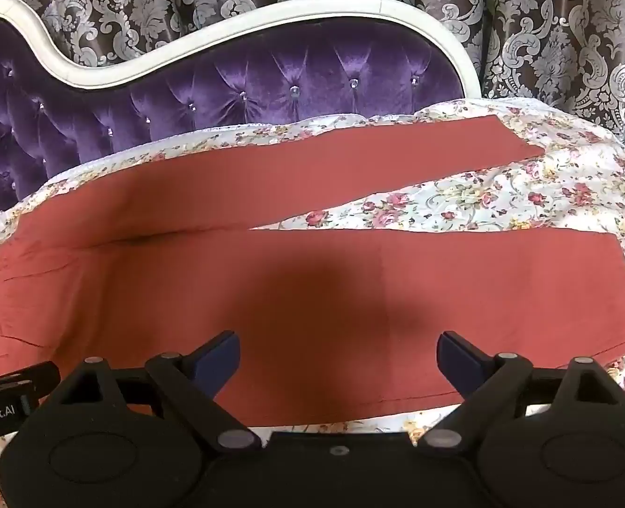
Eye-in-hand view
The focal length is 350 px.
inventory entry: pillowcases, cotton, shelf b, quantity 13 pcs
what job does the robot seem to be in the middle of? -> it looks like it's folding or spreading out a piece of cloth on a bed.
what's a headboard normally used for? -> it goes at the head of a bed to lean against and to look nice.
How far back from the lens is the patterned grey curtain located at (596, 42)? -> 37.6 cm
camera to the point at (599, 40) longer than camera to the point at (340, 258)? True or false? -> True
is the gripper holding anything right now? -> no, its jaws are open and there's nothing between them.
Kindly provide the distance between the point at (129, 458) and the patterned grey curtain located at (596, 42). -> 74.0 cm
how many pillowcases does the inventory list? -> 13 pcs
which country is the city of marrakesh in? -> marrakesh is in morocco.
